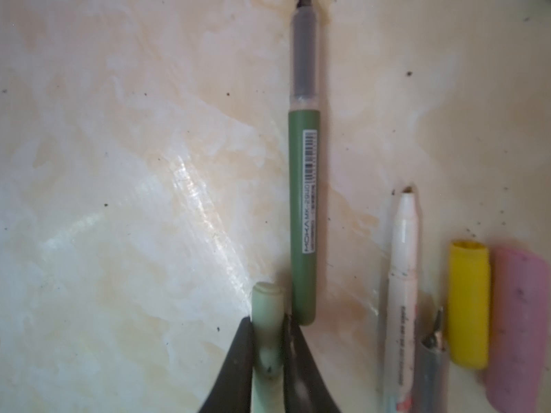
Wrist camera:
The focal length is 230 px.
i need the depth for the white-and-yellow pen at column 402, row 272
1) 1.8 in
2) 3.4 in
2
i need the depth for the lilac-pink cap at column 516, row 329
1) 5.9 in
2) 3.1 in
2
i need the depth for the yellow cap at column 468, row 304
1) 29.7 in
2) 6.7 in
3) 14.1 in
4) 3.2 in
4
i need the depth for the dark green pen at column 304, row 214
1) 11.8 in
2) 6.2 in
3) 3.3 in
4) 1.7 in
3
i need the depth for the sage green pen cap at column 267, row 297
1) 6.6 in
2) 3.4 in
2
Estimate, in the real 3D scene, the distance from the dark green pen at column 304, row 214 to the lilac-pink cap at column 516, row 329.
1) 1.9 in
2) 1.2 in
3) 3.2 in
3
